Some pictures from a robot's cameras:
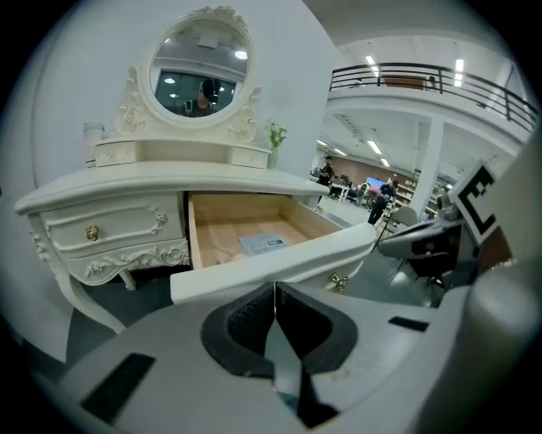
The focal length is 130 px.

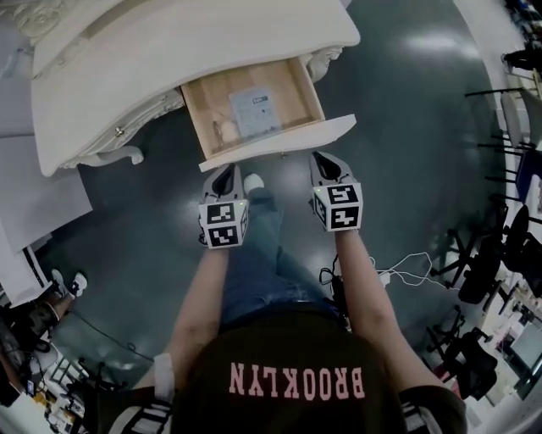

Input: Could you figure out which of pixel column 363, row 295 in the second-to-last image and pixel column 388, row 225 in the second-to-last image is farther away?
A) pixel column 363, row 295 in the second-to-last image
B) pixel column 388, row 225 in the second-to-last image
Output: B)
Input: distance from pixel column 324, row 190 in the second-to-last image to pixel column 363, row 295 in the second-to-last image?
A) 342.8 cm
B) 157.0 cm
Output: B)
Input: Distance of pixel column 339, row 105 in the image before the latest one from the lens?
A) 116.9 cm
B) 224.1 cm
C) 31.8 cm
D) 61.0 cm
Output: B)
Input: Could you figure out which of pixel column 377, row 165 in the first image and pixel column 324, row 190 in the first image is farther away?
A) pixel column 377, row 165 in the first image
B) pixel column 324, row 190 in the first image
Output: A)
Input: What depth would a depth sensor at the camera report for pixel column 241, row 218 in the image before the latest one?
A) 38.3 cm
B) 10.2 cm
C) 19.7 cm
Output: A)
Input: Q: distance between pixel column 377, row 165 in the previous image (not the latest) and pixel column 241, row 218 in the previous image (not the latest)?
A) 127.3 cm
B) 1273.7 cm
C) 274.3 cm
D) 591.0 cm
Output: D)
